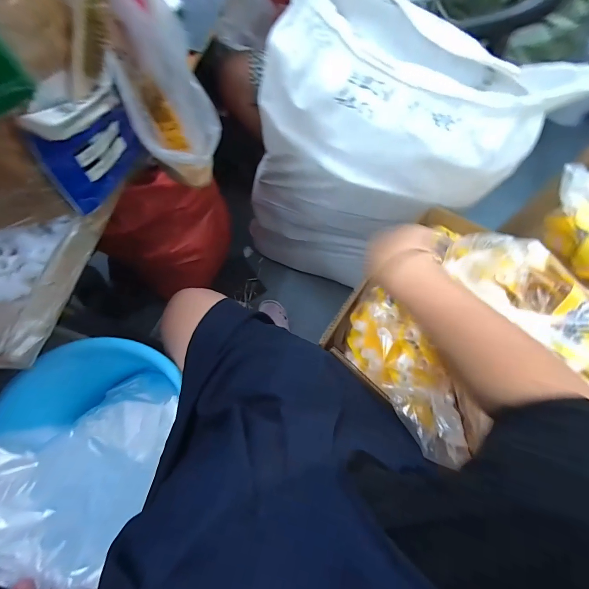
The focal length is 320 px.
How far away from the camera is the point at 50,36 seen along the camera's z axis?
0.310 meters

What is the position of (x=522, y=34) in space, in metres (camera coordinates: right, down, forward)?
(0.723, -0.827, 1.006)

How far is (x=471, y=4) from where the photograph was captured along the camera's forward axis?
1.031m

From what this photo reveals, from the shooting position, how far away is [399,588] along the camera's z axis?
6.25 inches

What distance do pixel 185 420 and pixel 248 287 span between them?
0.682 metres

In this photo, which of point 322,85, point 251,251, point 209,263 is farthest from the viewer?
point 251,251

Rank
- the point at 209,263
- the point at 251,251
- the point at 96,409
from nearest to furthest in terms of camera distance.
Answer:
the point at 96,409 < the point at 209,263 < the point at 251,251

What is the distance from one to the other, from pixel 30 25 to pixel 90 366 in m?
0.531

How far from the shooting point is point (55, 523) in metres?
0.511

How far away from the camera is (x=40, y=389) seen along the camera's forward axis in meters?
0.554

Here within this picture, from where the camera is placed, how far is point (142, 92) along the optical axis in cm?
47.0

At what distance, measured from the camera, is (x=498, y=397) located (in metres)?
0.308

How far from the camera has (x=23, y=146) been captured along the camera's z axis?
1.050ft

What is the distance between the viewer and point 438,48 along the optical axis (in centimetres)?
56.6

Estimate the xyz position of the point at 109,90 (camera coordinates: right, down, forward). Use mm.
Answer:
(-216, -239, 370)

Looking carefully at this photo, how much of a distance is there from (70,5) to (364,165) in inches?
18.31

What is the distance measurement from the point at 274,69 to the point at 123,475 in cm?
87.6

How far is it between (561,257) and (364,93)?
470mm

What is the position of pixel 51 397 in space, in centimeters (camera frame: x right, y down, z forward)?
(-45.0, 19.1, 58.6)

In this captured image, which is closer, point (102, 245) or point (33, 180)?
point (33, 180)

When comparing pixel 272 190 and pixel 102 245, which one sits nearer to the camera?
pixel 272 190

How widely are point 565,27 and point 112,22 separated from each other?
128.8cm
